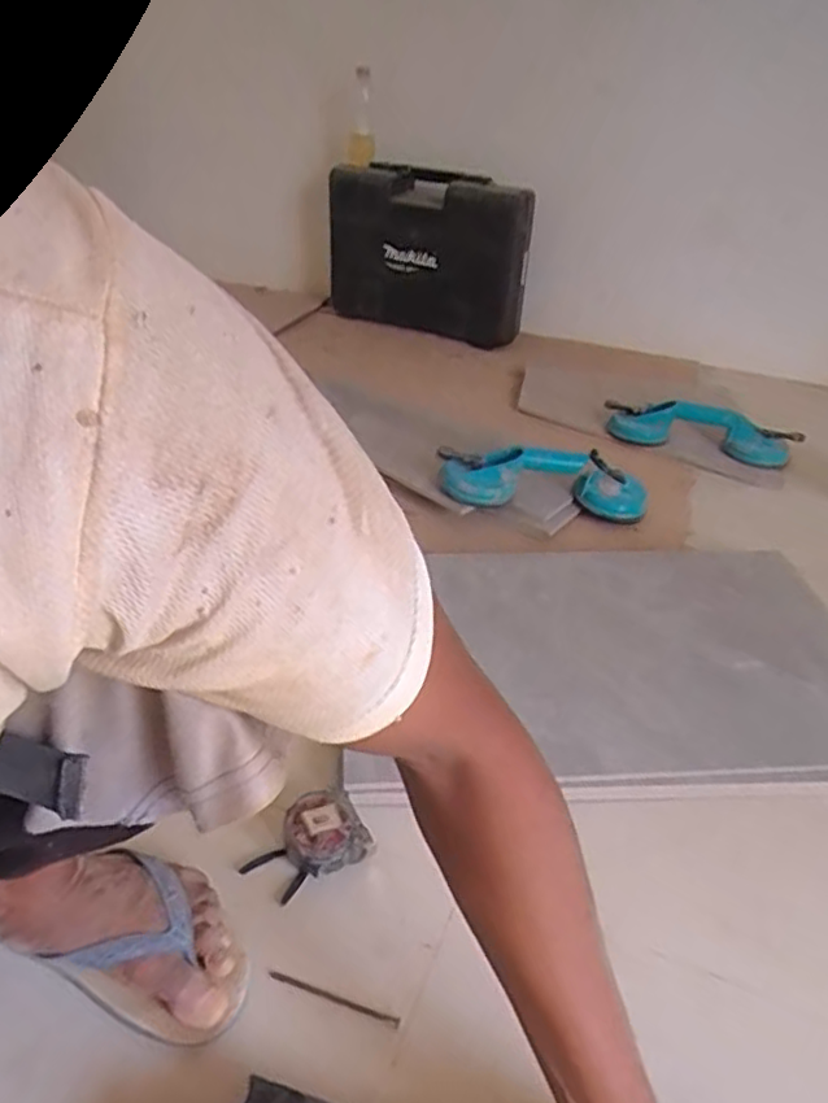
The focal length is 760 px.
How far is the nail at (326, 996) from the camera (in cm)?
57.0
